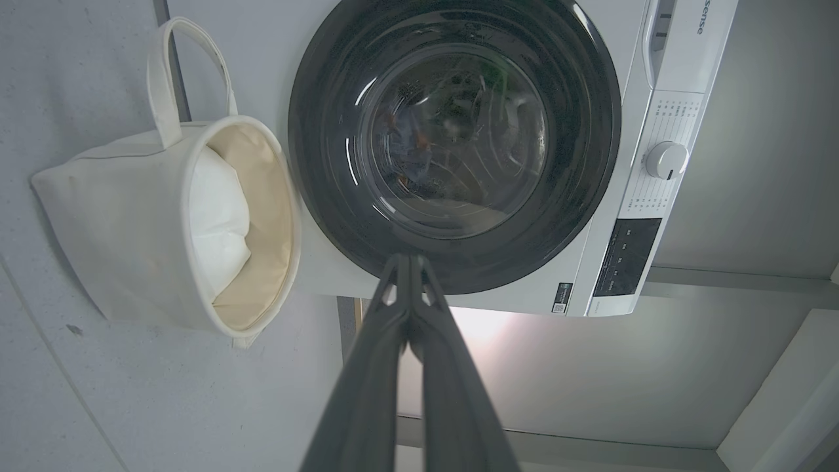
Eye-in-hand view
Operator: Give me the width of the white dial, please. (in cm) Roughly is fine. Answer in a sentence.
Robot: That'd be about 5 cm.
